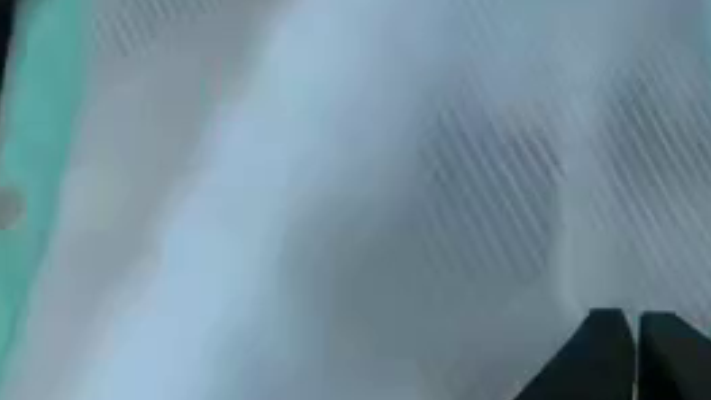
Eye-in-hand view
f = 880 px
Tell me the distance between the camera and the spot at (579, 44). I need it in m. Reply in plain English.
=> Along the camera's viewing axis, the spot at (579, 44) is 0.251 m out.
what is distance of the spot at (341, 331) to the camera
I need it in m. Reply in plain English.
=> The depth of the spot at (341, 331) is 0.244 m.
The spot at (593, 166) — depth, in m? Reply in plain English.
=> Measured from the camera, the spot at (593, 166) is 0.236 m away.
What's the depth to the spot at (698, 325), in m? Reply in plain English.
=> As far as I can tell, the spot at (698, 325) is 0.206 m from the camera.
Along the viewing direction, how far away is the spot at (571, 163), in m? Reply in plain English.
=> In camera coordinates, the spot at (571, 163) has a depth of 0.239 m.
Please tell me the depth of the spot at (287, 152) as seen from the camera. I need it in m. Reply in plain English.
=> Seen from the camera, the spot at (287, 152) lies at a depth of 0.266 m.
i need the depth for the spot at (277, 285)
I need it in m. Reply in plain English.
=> Along the camera's viewing axis, the spot at (277, 285) is 0.254 m out.
